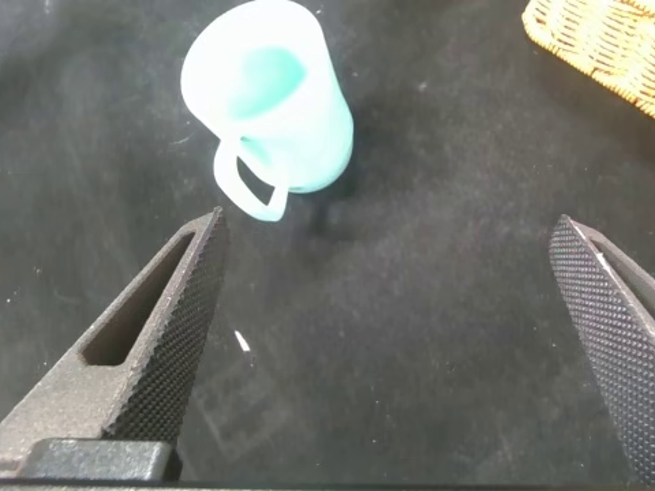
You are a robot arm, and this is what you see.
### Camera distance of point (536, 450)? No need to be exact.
21 cm

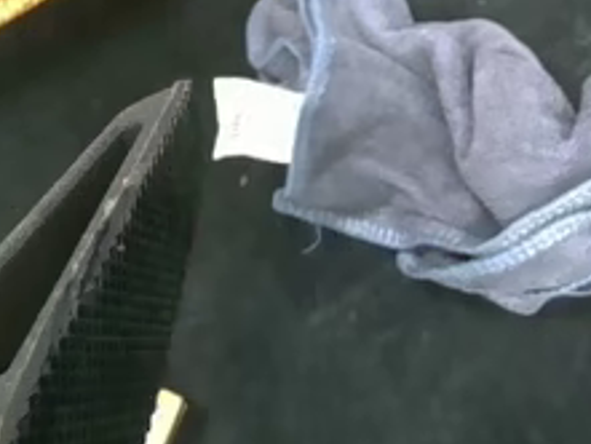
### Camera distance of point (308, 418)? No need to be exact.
29 cm

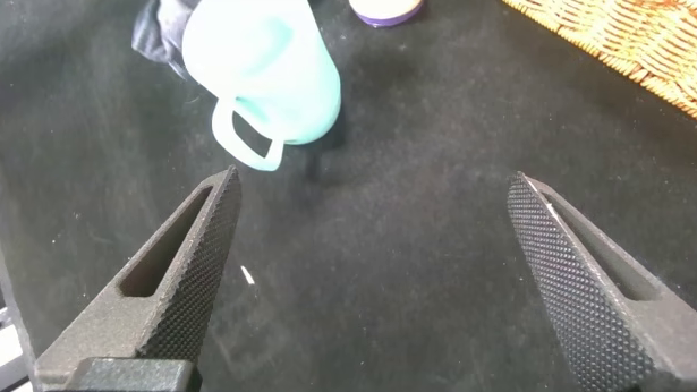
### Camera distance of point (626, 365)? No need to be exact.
7 cm

